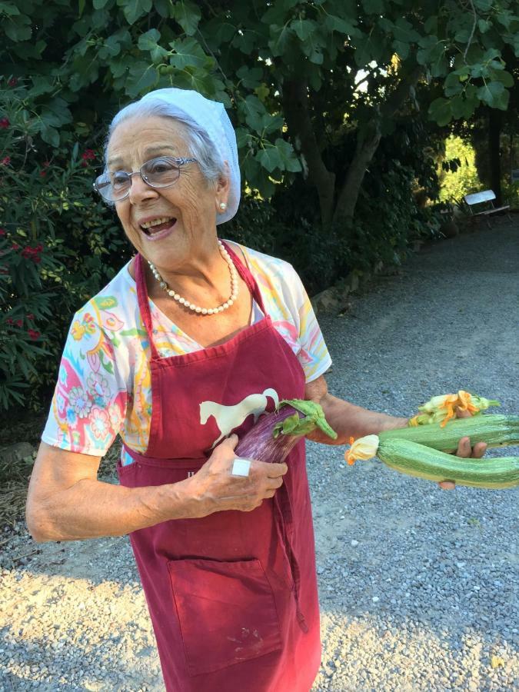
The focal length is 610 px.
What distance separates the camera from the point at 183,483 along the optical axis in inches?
58.2

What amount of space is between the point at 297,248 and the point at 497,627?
640cm

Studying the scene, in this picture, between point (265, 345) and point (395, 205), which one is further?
point (395, 205)

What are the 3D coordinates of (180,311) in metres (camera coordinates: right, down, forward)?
(-0.21, -0.09, 1.66)

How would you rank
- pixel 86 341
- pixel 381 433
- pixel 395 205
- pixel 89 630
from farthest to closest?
pixel 395 205
pixel 89 630
pixel 381 433
pixel 86 341

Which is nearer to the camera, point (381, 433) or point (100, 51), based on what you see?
point (381, 433)

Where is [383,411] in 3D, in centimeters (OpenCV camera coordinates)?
(115, 61, 571)

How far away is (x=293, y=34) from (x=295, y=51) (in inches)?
7.1

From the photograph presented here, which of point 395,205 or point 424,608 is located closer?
point 424,608

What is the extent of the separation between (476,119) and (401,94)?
10269 millimetres

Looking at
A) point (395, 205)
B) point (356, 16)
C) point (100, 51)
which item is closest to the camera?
point (100, 51)

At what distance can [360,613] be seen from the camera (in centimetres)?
339

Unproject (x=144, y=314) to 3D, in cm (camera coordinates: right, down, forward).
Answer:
(-29, -8, 156)

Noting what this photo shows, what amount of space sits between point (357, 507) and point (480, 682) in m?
1.54

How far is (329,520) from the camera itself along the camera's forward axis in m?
4.23

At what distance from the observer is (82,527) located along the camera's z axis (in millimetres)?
1468

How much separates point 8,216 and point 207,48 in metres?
1.93

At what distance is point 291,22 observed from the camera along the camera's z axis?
4.25m

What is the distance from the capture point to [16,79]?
14.8 feet

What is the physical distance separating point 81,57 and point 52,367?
2.33m

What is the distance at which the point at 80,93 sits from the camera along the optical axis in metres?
4.86

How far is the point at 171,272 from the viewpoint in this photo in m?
1.65

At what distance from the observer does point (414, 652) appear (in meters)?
3.10
